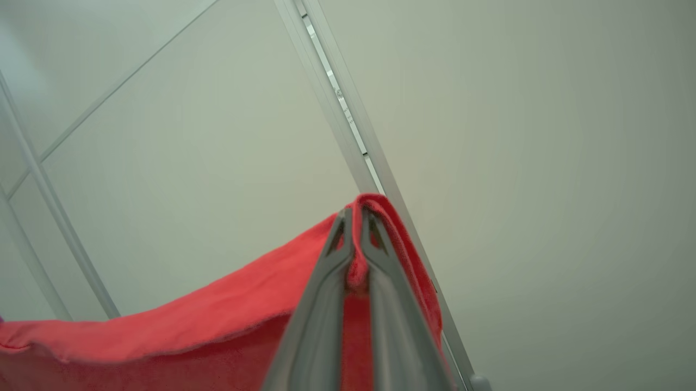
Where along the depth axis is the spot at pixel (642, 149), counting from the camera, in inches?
Around 13.4 inches

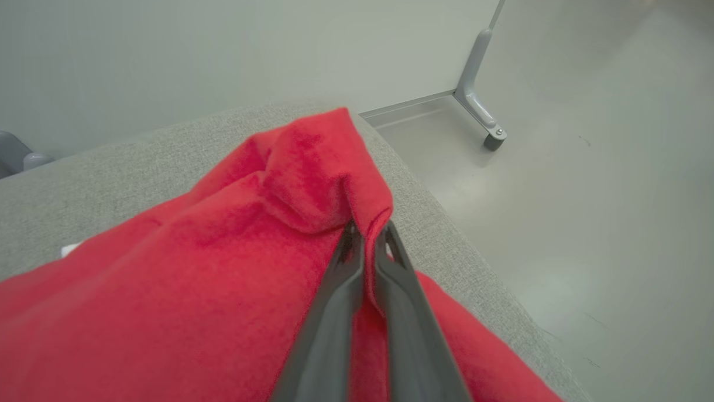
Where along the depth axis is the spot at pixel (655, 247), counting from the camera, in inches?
Around 26.4 inches

